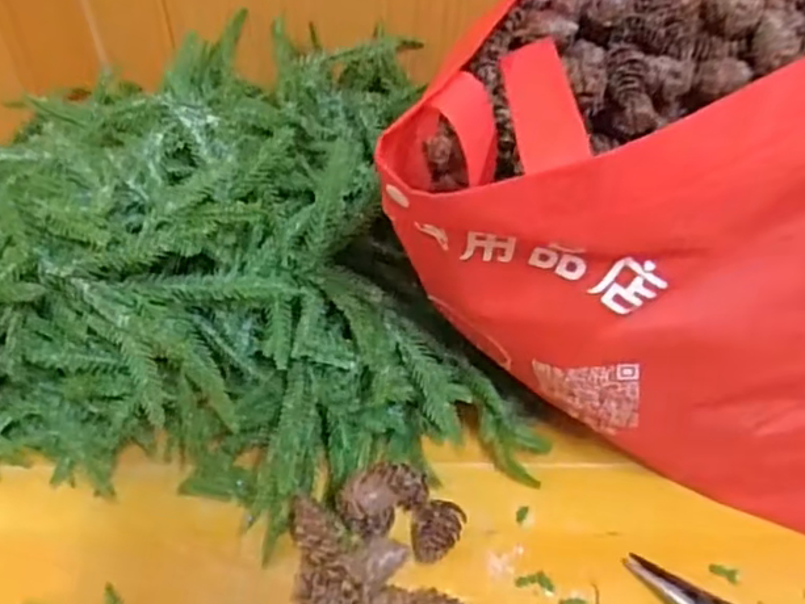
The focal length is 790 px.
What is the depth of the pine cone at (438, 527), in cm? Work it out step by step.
Edges: (432, 498), (432, 562)
True size: about 3.4 cm
Size in the image = 562 - 498 = 64 px
Distance from the camera = focal length * true size / size in the image = 790 * 3.4 / 64 = 42.0 cm
